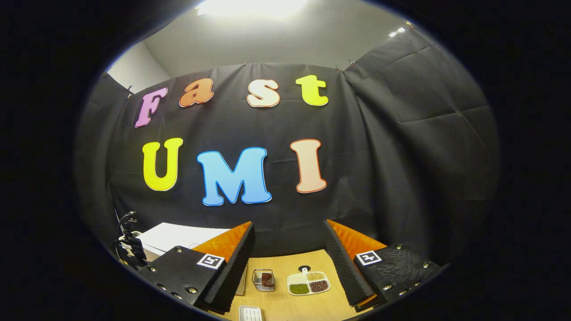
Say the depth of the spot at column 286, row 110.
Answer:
Around 73.9 cm.
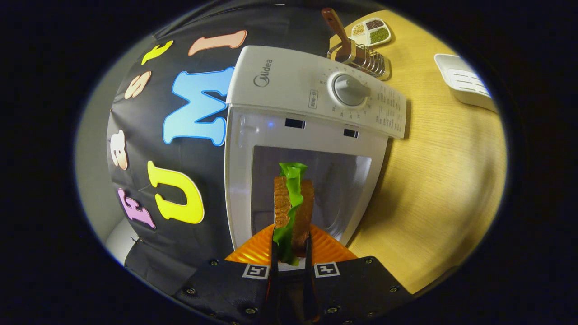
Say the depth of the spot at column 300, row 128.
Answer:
Around 16.0 cm.
